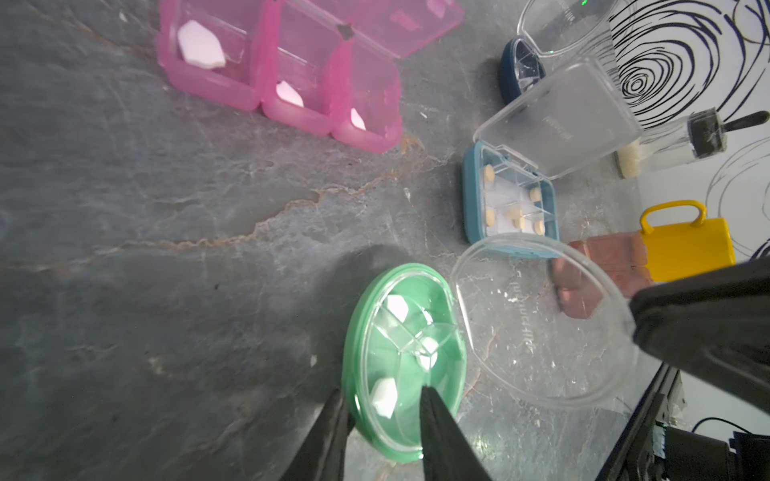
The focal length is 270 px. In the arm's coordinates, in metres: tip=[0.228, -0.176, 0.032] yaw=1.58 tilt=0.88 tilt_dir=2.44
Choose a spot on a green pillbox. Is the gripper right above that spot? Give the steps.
Green pillbox: pixel (364, 328)
Where the gripper would land: (373, 391)
Error right in the picture ≈ -0.003 m
Error up in the picture ≈ 0.021 m
Picture right, in the arm's axes = (cos(yaw), sin(yaw)) = (cos(1.58), sin(1.58)) = (-0.009, 1.000)
Picture up, in the arm's axes = (-sin(yaw), cos(yaw)) = (-1.000, -0.009)
Move = error right × picture right + error up × picture up = -0.003 × (-0.009, 1.000) + 0.021 × (-1.000, -0.009) = (-0.021, -0.003) m
Goal = tip + move = (0.228, -0.176) + (-0.021, -0.003) = (0.207, -0.179) m
Length of the move = √((-0.021)² + (-0.003)²) = 0.021 m
Lined up (within 0.02 m)? 0.021 ≥ 0.02, so no
